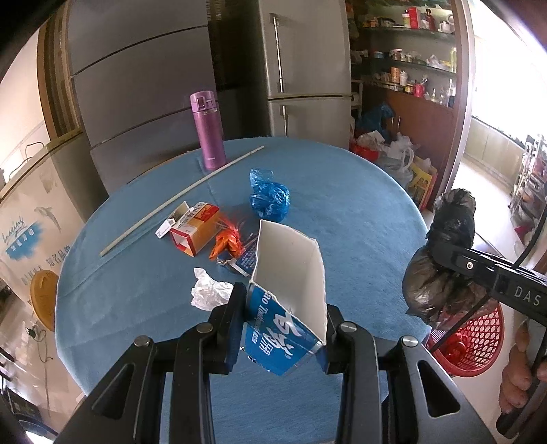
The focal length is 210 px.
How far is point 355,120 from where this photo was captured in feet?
4.65

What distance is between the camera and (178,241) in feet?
1.06

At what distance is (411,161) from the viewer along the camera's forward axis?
1.02m

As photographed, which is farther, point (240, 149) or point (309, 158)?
point (240, 149)

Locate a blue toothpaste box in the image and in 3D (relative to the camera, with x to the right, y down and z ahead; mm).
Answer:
[287, 307], at (6, 30, 81)

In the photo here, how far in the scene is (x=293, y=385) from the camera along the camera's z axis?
0.18m

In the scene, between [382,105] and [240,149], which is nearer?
[240,149]

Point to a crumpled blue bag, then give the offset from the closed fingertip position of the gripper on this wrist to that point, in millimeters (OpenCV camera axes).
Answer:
(268,198), offset (-6, -91, 204)

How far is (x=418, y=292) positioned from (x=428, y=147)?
1.49 metres

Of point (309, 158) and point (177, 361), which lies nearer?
point (177, 361)

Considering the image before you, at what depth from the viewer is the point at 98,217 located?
1.508 ft

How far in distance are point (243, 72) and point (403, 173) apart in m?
1.10

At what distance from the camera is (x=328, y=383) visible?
0.593ft

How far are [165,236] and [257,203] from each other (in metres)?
0.20

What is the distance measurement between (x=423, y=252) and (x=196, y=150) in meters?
0.78

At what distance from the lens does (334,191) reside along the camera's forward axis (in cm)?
43.9

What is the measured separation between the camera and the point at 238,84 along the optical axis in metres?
1.10

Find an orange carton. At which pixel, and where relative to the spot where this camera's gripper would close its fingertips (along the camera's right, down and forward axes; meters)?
(195, 229), offset (-0.121, -0.042, 0.184)

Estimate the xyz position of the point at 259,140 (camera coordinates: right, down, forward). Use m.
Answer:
(-0.049, -0.344, 0.716)

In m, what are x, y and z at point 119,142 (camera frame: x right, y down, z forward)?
(-0.584, -0.349, 0.587)
